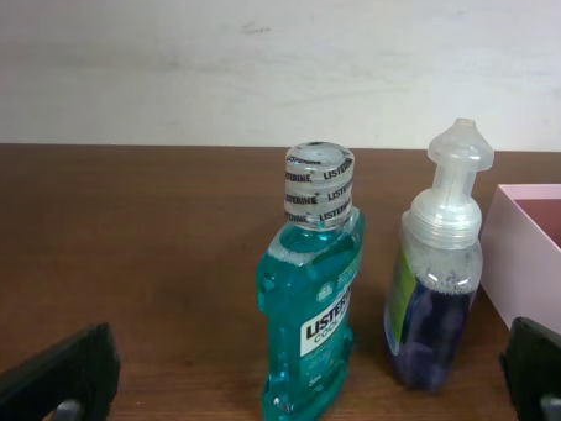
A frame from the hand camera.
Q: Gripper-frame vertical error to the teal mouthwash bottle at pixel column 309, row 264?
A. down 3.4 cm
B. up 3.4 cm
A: A
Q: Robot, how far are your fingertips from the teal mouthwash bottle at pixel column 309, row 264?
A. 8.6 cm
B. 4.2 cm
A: A
